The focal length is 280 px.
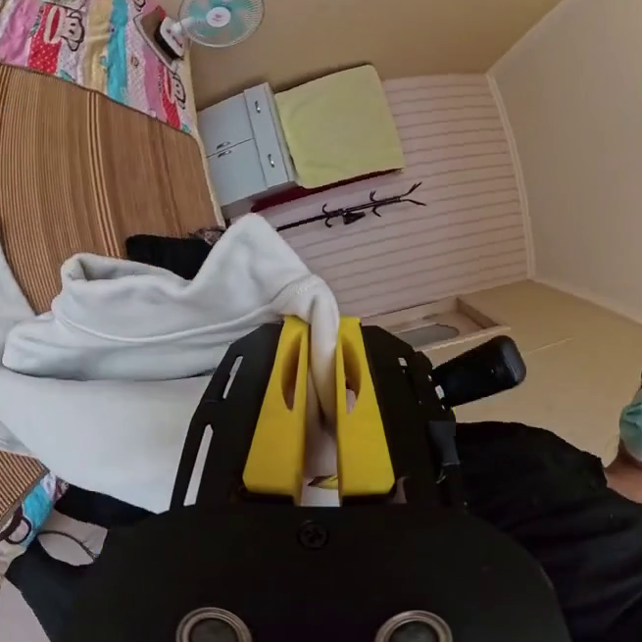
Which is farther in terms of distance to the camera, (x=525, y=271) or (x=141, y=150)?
(x=525, y=271)

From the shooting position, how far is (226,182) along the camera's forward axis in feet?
6.948

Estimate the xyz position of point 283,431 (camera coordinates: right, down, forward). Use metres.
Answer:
(-0.011, 0.031, 0.074)

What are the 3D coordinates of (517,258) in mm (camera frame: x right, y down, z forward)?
(2206, -708, 2603)

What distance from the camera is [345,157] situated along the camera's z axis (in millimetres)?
2141

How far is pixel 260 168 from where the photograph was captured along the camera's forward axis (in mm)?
2053

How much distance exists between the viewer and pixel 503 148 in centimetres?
225.0

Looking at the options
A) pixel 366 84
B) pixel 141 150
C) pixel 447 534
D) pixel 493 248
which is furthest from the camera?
pixel 493 248

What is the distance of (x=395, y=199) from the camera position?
2.463 metres

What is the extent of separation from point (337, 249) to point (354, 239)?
0.636 ft

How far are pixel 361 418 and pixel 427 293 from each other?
3.007 metres

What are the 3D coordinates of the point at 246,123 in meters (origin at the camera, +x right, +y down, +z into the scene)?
(-0.635, -1.661, 1.930)

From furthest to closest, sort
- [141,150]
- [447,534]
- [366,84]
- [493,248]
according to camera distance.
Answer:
1. [493,248]
2. [366,84]
3. [141,150]
4. [447,534]

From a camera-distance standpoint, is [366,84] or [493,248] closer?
[366,84]

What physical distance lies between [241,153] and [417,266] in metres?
2.001

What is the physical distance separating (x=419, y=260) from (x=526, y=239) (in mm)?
1345

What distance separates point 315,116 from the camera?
2.026 meters

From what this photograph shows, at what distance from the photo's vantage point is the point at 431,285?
280.7 cm

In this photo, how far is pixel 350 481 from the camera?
0.063 m

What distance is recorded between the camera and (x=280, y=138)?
2.008m

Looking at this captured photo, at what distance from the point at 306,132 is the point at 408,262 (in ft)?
5.236

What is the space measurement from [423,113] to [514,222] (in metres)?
1.521
